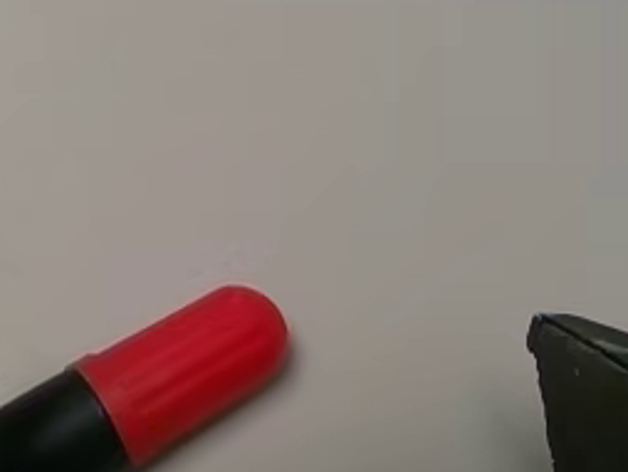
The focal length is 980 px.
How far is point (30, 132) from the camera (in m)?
0.175
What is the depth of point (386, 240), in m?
0.175
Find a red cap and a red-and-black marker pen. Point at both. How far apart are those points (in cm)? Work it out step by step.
Red cap: at (194, 364), depth ≈ 15.0 cm
Red-and-black marker pen: at (137, 396), depth ≈ 14.6 cm
Offset in the image plane ≈ 1.0 cm
Depth offset = 15.0 − 14.6 = 0.4 cm
Distance = √(offset in the image plane² + depth offset²) = √(1.0² + 0.4²) = 1.1 cm
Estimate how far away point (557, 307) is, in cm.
17.3
